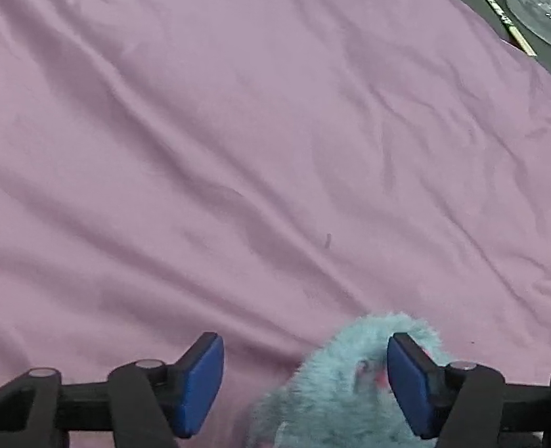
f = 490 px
**Which one is less deep in the scene, point (89, 300) or point (523, 20)?**
Point (89, 300).

**Along the viewing direction, how far away is point (370, 171)?**
10.2 in.

**If you measured straight from point (20, 284) to point (183, 194) with a ruler, what would you get?**
3.4 in.

**Work out how far point (370, 171) is from point (216, 167).**
3.3 in.

**Using depth, how far is point (89, 300) from point (523, 20)?**
19.6 in.

**What depth does the camera see point (183, 194) at?**
8.9 in.

